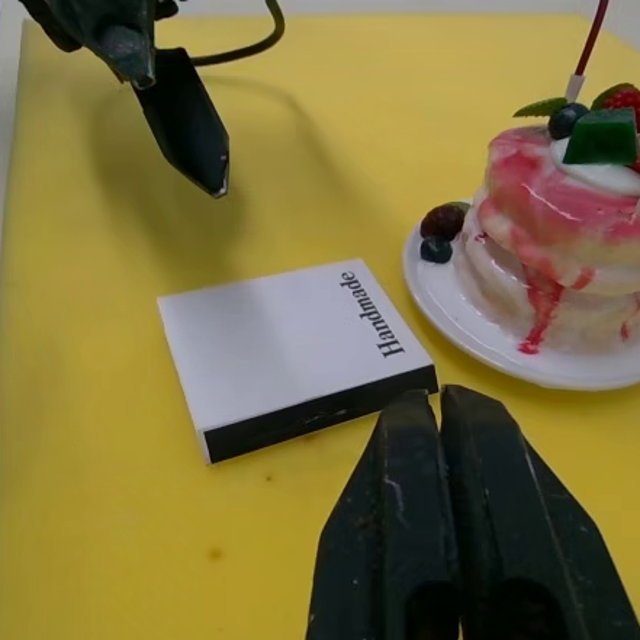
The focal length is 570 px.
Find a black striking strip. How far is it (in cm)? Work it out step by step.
Position in the image: (261, 431)
Edges: (208, 448), (435, 375)
Apparent size = √((435 − 208)² + (448 − 375)²) = 238 px
True size ≈ 8.4 cm
Depth = focal length × true size ÷ apparent size = 570 × 8.4 ÷ 238 = 20.1 cm
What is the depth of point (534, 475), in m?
0.071
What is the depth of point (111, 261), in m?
0.235
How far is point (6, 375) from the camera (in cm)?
19.1
